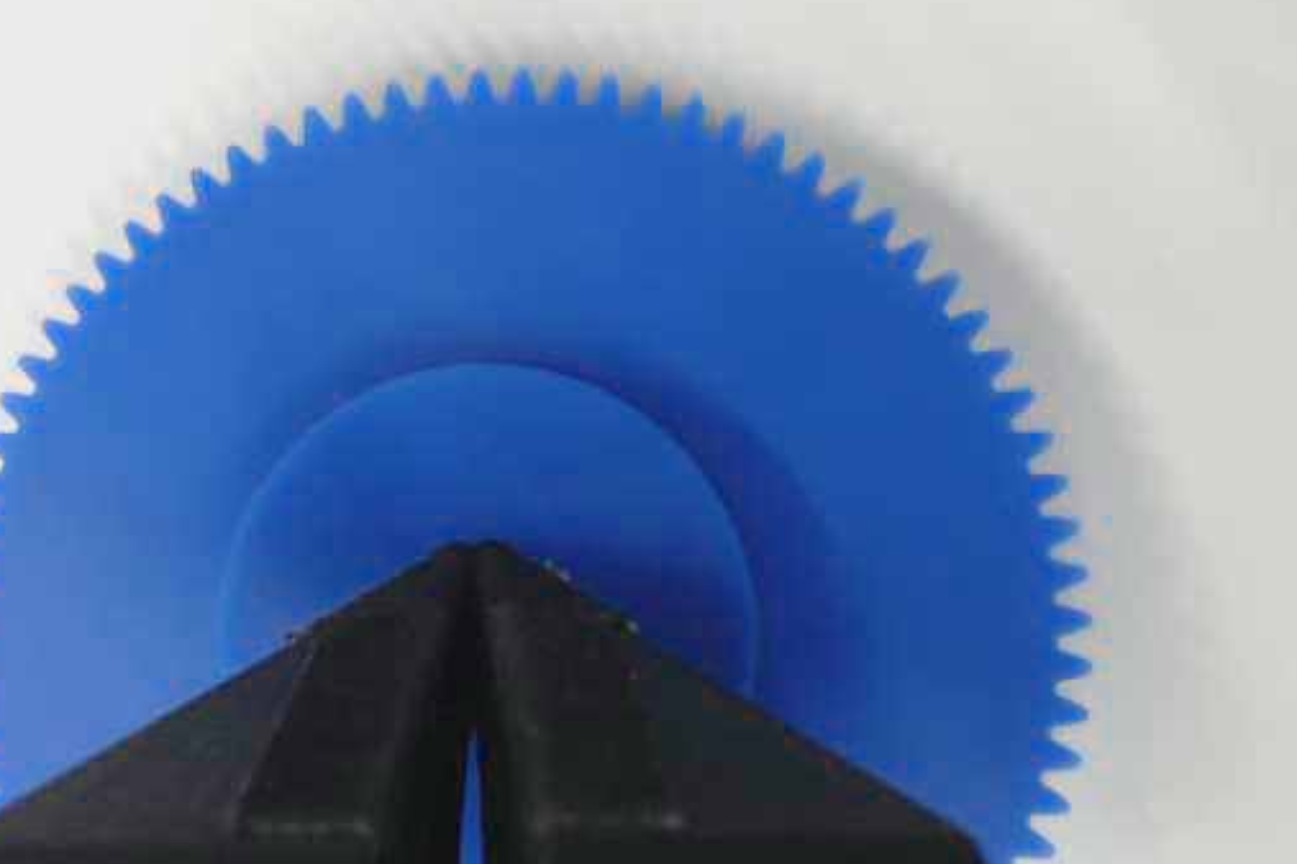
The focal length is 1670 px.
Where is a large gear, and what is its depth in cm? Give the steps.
Location: (557, 275)
Edges: (18, 420), (1042, 505)
Apparent size = sqrt((1042 - 18)**2 + (505 - 420)**2) = 1028 px
Real size ~ 10.6 cm
Depth = focal length * real size / apparent size = 1670 * 10.6 / 1028 = 17.2 cm
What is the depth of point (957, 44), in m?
0.169
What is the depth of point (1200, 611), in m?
0.170
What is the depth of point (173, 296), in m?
0.173
